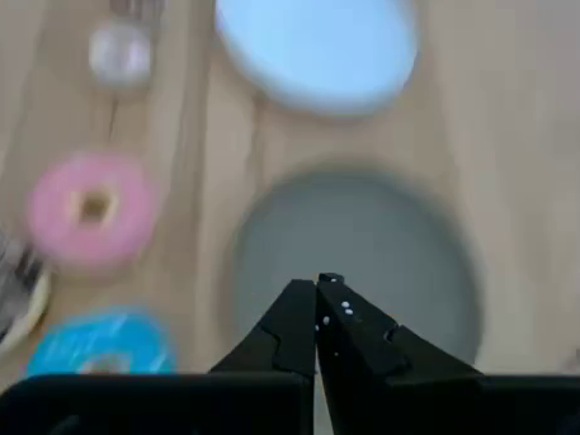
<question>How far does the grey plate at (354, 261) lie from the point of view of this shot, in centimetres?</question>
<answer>Approximately 31.8 cm.</answer>
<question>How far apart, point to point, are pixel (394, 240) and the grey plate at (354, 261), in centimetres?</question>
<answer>It comes to 4.1 cm.</answer>
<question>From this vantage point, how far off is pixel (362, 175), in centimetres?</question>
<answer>That's 35.2 cm.</answer>
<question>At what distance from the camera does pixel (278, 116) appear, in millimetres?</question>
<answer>It's 353 mm away.</answer>
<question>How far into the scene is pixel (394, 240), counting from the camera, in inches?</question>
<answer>13.2 in or so.</answer>
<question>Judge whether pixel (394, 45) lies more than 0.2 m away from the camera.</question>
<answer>yes</answer>
